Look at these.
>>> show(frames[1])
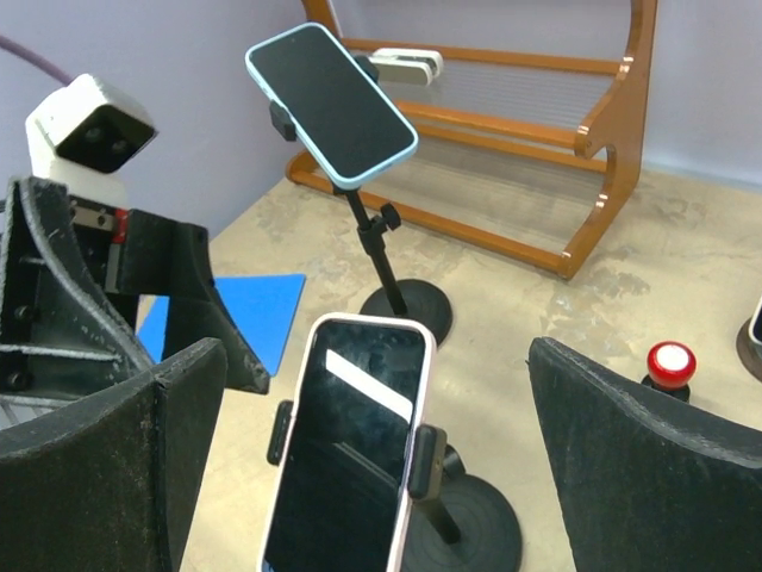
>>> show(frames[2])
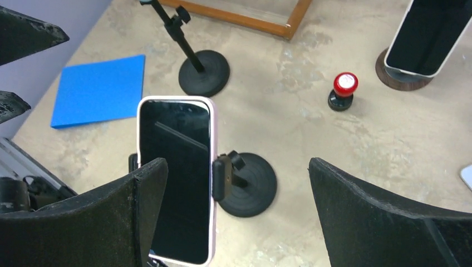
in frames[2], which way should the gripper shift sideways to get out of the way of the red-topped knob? left
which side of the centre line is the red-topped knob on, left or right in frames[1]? right
